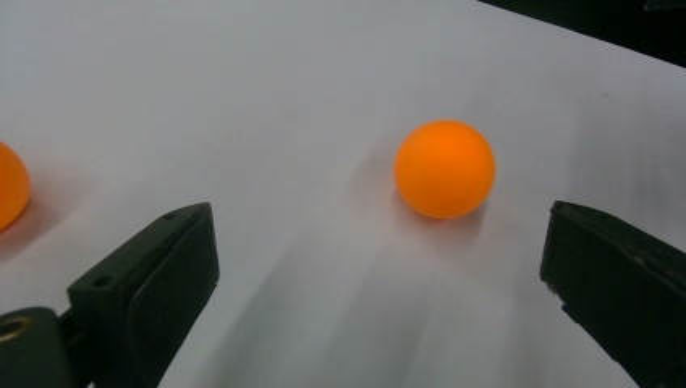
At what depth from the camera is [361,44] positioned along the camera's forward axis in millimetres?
242

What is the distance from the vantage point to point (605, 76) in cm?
25.1

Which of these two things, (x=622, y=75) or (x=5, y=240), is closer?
(x=5, y=240)

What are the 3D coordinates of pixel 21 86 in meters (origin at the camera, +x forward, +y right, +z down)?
(0.179, -0.165, -0.055)

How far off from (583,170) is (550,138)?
0.084 ft

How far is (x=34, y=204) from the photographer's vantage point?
138mm

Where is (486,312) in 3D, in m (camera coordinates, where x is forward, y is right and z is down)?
(0.131, 0.054, 0.045)

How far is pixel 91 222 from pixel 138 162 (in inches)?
1.31

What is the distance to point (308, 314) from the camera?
124mm

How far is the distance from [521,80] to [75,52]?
27.8 centimetres

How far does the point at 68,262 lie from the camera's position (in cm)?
12.5

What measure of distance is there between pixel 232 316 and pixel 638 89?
29.7cm

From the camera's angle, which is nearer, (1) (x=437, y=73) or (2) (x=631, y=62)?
(1) (x=437, y=73)

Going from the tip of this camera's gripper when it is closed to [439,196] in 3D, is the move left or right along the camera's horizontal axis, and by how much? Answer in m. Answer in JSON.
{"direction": "right", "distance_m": 0.027}

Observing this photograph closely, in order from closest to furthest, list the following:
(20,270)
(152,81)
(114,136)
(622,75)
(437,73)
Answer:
(20,270), (114,136), (152,81), (437,73), (622,75)

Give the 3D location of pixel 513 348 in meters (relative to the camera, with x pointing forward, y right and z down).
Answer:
(0.124, 0.061, 0.055)

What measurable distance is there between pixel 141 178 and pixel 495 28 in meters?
0.28

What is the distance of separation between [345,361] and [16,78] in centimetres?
21.7

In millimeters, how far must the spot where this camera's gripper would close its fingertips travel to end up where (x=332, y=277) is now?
34

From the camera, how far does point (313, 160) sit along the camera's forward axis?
0.17 m

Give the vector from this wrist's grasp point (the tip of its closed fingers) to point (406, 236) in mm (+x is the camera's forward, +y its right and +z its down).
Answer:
(35, 17, 11)

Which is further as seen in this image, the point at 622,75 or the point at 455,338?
the point at 622,75

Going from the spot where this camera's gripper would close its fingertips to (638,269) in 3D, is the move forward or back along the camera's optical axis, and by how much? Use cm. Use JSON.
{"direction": "back", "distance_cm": 5.5}

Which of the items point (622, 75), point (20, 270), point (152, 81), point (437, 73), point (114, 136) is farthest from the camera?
point (622, 75)

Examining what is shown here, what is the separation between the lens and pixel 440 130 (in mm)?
134

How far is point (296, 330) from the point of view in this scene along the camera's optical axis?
12.0 cm

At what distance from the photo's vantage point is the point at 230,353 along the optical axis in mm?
113
